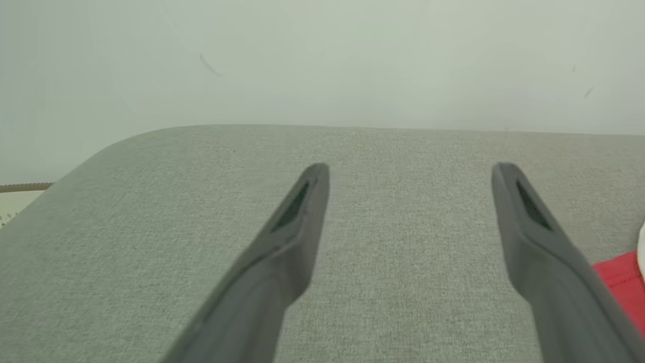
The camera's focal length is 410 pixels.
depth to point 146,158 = 0.427 m
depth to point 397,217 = 0.304 m
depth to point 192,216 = 0.333 m
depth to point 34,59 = 0.637 m
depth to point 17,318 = 0.272 m
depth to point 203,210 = 0.336 m
